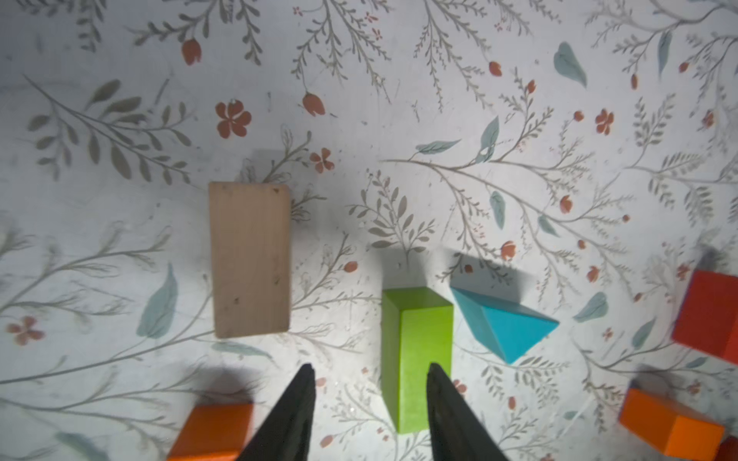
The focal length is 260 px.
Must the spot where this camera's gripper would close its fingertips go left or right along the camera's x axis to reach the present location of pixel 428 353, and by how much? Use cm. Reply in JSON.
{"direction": "right", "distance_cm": 2.9}

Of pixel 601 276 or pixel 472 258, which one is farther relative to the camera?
pixel 601 276

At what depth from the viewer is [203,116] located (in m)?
0.118

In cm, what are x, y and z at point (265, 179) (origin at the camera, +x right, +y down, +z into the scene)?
(-5.1, -2.3, 12.7)

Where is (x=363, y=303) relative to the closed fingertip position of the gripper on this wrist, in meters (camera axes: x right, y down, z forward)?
(-0.003, -0.012, 0.050)

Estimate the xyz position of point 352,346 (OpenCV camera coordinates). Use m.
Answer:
(-0.009, 0.061, 0.146)

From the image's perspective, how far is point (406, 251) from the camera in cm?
14.8

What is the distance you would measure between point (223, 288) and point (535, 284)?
0.603 feet

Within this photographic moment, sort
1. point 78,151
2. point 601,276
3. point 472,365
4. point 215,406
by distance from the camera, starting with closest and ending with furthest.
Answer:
point 78,151 < point 215,406 < point 472,365 < point 601,276

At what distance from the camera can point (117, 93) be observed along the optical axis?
0.358ft

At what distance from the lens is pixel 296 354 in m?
0.139

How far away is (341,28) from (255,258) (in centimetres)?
11.3

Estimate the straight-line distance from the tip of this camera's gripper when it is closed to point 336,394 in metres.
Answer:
0.065

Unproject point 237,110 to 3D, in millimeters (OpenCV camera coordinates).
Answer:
(-62, -53, 121)

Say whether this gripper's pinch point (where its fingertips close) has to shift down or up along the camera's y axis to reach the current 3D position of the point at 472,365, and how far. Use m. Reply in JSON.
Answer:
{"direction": "down", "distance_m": 0.032}

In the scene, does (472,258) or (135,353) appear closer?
(135,353)

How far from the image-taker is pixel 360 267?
0.143 meters

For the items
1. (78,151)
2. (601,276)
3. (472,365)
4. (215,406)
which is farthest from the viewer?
(601,276)

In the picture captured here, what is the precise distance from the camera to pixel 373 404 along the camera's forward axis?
5.96 inches

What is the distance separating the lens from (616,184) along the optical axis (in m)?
0.184

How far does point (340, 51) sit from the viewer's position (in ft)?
0.426

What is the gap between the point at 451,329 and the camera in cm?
13.0

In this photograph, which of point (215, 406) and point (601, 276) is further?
point (601, 276)

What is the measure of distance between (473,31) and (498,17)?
1.8 cm

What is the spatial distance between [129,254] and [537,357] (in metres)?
0.245

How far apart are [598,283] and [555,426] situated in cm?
10.4

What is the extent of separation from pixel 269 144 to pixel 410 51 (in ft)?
0.290
